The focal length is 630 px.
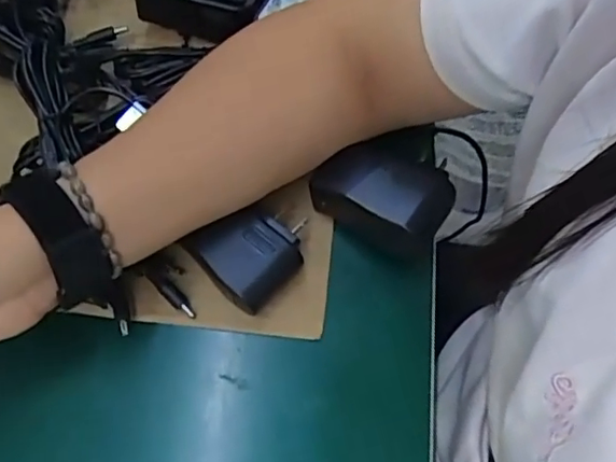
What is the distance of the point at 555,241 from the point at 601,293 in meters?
0.03

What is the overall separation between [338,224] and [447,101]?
0.09 m

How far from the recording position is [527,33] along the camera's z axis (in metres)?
0.26

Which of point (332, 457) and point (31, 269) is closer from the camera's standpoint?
point (31, 269)

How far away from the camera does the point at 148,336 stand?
35.1cm

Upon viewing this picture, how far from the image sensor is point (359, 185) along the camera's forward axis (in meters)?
0.34

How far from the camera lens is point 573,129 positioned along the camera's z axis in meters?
0.24

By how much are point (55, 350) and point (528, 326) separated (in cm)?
24.1

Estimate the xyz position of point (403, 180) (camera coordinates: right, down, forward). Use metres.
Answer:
(0.051, -0.027, 0.342)

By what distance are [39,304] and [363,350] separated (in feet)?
0.63

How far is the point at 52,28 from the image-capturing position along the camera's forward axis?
0.39m

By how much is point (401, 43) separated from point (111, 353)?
229mm

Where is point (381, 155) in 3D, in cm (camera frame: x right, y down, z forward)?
(4.1, -4.2, 35.5)

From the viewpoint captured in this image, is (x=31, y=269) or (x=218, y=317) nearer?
(x=31, y=269)

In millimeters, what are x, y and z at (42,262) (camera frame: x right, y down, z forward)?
(-112, 13, 261)

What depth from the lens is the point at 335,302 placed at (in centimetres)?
37.5

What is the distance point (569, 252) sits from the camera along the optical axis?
24.1cm

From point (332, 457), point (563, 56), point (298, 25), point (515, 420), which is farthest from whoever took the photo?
point (332, 457)

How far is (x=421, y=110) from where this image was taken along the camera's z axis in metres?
0.34

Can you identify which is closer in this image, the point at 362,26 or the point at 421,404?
the point at 362,26

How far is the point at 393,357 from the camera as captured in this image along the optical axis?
38.2cm

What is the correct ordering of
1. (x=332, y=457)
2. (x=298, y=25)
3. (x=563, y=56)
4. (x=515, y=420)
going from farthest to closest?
(x=332, y=457) → (x=298, y=25) → (x=515, y=420) → (x=563, y=56)

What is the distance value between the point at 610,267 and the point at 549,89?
0.08 meters
